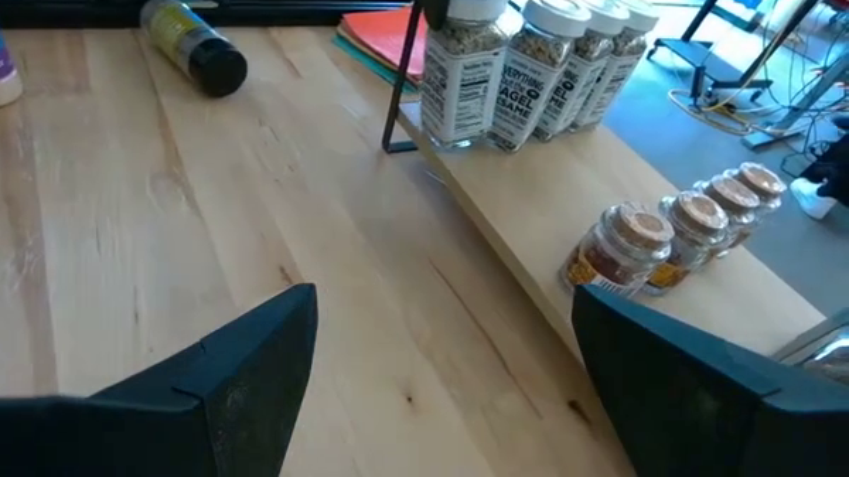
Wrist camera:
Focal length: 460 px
To check whether a tray fits between them, you run a ruler from the black cap near 218,65 toward the white-capped jar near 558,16. Which way in the picture does it point, right or left? right
Does a push to the right in the image carry the black cap near 218,65 toward or away from the white-capped jar? toward
